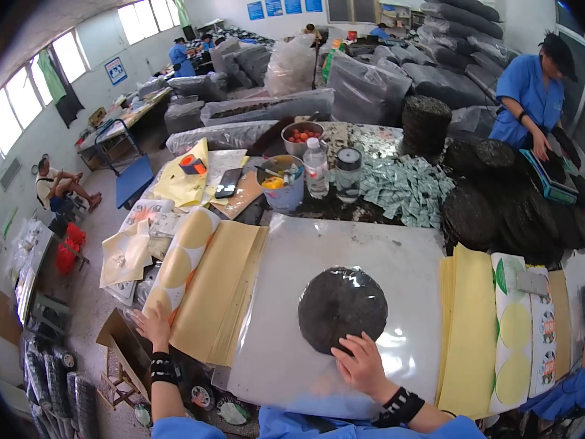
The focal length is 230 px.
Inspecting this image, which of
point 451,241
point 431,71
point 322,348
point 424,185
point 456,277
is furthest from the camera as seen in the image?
point 431,71

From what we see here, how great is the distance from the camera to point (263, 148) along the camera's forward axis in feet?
2.913

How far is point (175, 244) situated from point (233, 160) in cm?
44.5

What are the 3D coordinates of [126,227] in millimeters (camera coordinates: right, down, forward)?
(-718, 21, 772)

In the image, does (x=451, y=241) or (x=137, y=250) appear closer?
(x=451, y=241)

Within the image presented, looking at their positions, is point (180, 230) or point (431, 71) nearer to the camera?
point (180, 230)

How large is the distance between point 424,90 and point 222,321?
182.6 centimetres

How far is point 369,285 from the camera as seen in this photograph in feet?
1.489

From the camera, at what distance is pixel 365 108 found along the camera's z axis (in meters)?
1.484

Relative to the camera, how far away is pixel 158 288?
0.553 meters

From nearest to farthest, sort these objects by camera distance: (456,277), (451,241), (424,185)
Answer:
(456,277)
(451,241)
(424,185)

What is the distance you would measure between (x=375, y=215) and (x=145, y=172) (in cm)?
228.5

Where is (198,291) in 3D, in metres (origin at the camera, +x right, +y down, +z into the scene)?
(-0.258, 0.192, 0.550)

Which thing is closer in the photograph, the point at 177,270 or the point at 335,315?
the point at 335,315

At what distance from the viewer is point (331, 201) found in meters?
0.726

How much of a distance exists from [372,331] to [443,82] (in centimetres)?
178.7

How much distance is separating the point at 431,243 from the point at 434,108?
0.545 m

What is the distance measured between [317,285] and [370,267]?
0.604 feet

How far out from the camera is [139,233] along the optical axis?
2.374 ft

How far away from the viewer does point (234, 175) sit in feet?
2.777

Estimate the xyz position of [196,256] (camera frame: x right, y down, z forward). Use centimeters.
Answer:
(-28.5, 10.4, 61.2)

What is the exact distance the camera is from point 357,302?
0.442 m

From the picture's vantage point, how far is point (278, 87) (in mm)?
2125
